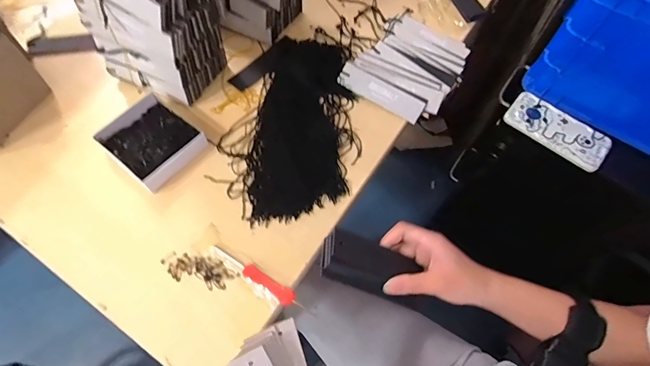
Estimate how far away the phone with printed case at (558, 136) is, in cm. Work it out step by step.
Edges: (510, 106), (604, 159)
Actual size ≈ 18.5 cm
Apparent size = √((604 - 510)² + (159 - 106)²) = 108 px
Focal length ≈ 370 px
Distance = focal length × actual size / apparent size = 370 × 18.5 / 108 = 63.4 cm
